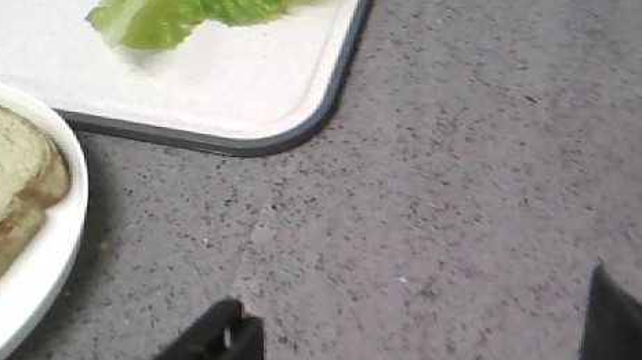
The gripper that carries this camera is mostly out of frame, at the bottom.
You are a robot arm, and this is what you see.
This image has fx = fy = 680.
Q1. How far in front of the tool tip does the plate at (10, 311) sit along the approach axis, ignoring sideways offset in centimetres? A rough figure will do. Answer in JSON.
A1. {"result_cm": 14}

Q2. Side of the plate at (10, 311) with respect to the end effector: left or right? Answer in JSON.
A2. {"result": "left"}

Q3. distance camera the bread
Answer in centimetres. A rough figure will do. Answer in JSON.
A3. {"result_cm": 30}

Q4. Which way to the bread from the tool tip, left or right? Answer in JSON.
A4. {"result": "left"}

